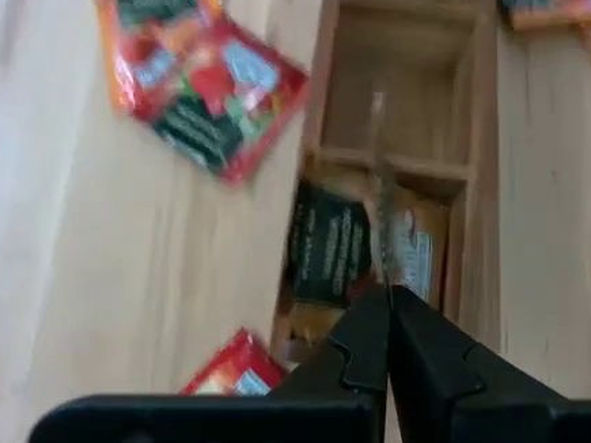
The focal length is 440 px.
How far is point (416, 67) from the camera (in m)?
0.234
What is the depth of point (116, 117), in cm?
23.1
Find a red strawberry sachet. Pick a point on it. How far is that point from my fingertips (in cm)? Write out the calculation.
Where the fingertips would meet: pixel (394, 310), depth ~ 11.0 cm
Red strawberry sachet: pixel (224, 101), depth ~ 22.7 cm
Ahead = object depth - fingertip depth = 22.7 - 11.0 = 11.7 cm
Right of the fingertips ~ -7.7 cm
Down from the fingertips ~ -8.7 cm
Distance = sqrt(ahead**2 + right**2 + down**2) = sqrt(11.7**2 + (-7.7)**2 + (-8.7)**2) = 16.5 cm
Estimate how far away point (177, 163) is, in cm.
22.7
